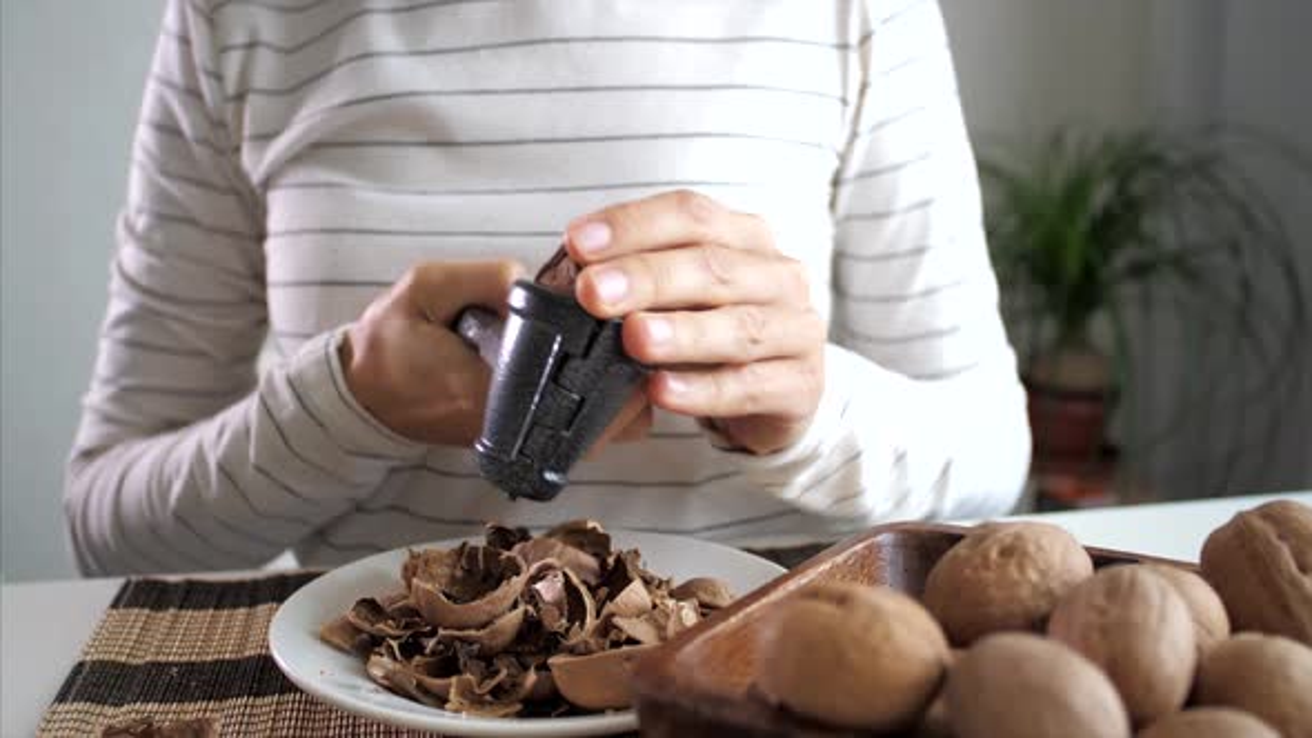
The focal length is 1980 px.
Q: Between the walnut shell pile and the walnut seen at column 1004, row 579, which is at greater depth?
A: walnut shell pile
Q: Regardless of distance from the camera, is the walnut shell pile or the walnut seen at column 1004, row 579 bigger?
A: walnut shell pile
Q: The walnut seen at column 1004, row 579 width, in mm? Digits only.
A: 31
